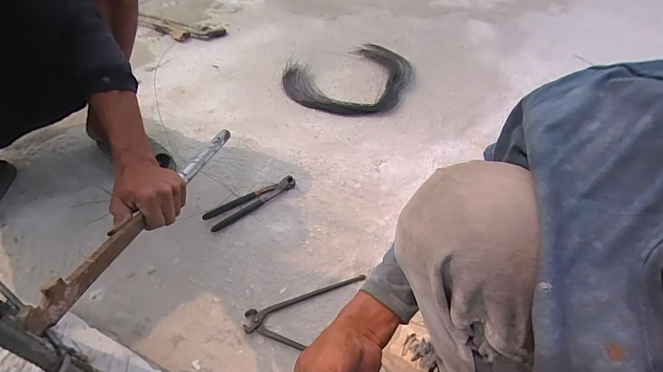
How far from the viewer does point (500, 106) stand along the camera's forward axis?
47.26 inches

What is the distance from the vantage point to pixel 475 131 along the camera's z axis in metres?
1.08

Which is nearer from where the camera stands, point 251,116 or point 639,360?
point 639,360

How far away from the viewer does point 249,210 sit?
75.0 centimetres

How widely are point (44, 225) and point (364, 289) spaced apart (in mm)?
703

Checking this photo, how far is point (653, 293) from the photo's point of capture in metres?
0.16

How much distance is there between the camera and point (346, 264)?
684 mm

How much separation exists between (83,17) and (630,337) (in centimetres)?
72.9

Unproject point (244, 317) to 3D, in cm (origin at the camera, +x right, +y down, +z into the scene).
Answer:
(-15.7, 23.6, 59.2)

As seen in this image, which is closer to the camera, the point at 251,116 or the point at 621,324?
the point at 621,324

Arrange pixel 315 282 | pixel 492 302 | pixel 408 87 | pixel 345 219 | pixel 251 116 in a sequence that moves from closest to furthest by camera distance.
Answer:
pixel 492 302, pixel 315 282, pixel 345 219, pixel 251 116, pixel 408 87

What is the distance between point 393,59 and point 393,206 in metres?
0.76

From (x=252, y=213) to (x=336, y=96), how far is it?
1.970 feet

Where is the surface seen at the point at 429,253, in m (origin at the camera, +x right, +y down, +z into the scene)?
(0.067, 0.046, 0.225)

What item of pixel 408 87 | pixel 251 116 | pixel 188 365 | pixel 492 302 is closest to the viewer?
pixel 492 302

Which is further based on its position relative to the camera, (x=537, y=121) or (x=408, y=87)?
(x=408, y=87)

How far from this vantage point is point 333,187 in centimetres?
84.3

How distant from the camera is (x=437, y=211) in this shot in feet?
0.74

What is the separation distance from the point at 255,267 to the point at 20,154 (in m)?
0.69

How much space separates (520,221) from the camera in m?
0.20

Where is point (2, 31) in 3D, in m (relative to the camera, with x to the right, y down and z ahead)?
(-0.465, -0.219, 0.467)

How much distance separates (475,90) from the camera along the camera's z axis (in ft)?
4.06

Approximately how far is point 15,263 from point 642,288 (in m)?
0.89
